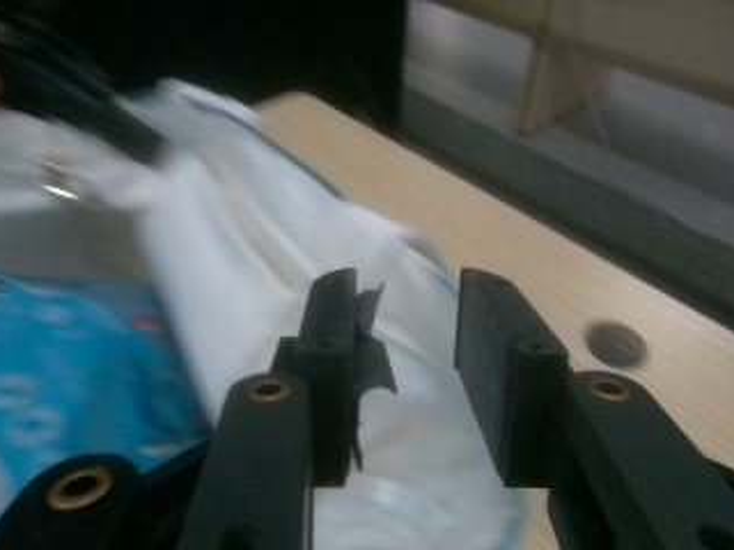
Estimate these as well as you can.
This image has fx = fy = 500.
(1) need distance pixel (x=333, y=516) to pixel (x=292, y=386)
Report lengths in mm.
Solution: around 260 mm
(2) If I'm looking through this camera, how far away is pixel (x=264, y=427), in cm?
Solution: around 6.2 cm
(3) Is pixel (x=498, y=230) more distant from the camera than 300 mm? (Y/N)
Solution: Y
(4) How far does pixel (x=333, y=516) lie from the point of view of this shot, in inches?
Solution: around 11.7 in
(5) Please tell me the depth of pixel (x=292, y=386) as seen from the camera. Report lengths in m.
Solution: around 0.070 m
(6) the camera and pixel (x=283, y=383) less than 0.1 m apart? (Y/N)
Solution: Y
